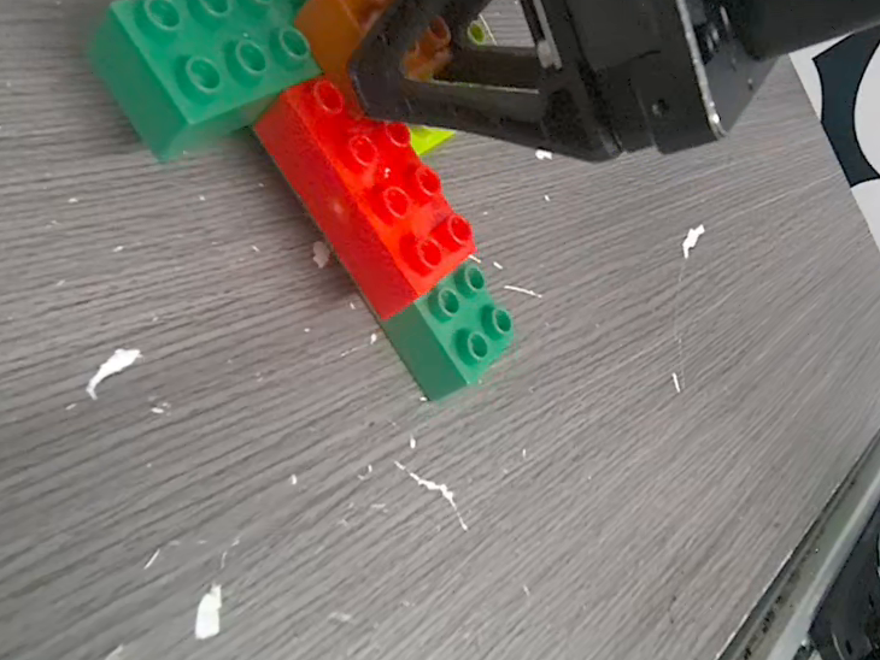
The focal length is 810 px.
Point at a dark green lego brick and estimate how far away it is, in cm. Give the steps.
Position in the image: (200, 49)
Endpoints: (108, 87), (306, 43)
Size in the image = sqrt((306 - 108)**2 + (87 - 43)**2) = 203 px
Physical size ~ 5.4 cm
Distance = focal length * physical size / size in the image = 810 * 5.4 / 203 = 21.5 cm
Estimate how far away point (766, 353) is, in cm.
45.3
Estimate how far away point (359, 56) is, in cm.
21.7
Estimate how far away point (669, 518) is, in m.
0.34
